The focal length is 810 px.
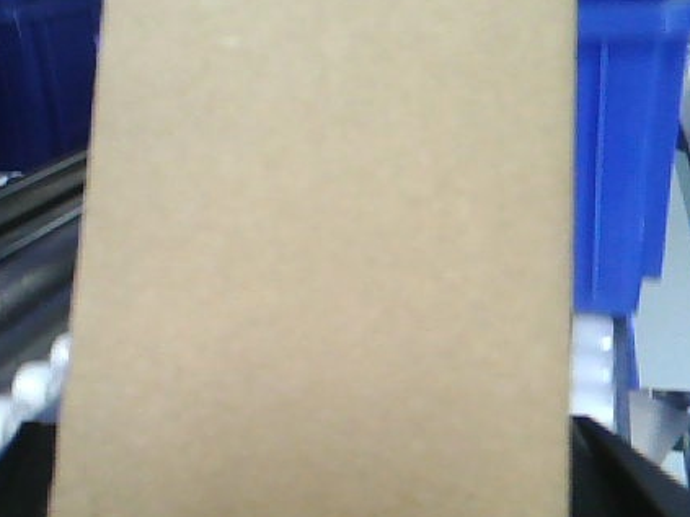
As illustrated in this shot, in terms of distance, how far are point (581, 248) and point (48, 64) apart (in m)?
0.57

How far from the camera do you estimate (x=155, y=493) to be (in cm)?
7.9

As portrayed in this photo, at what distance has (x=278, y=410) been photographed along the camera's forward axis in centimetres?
8.1

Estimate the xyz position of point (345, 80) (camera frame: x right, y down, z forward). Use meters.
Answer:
(0.000, -0.019, 0.085)

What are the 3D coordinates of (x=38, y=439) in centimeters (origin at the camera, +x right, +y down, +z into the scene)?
(-3.8, 2.2, 9.8)

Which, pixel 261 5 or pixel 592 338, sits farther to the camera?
pixel 592 338

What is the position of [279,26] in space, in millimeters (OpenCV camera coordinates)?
(-7, -25, 85)

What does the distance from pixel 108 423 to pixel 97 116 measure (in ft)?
0.10

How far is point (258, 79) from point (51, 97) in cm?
77.9

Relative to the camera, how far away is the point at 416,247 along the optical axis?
0.271ft

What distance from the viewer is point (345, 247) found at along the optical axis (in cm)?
8.3

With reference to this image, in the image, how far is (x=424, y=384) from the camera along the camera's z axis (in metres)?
0.08

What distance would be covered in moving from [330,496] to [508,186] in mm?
36

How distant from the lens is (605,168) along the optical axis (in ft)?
1.40

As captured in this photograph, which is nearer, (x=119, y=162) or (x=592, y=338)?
(x=119, y=162)

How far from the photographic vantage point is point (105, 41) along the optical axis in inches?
3.37

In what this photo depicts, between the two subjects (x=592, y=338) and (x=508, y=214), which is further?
(x=592, y=338)

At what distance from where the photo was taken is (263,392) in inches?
3.18

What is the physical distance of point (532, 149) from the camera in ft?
0.28
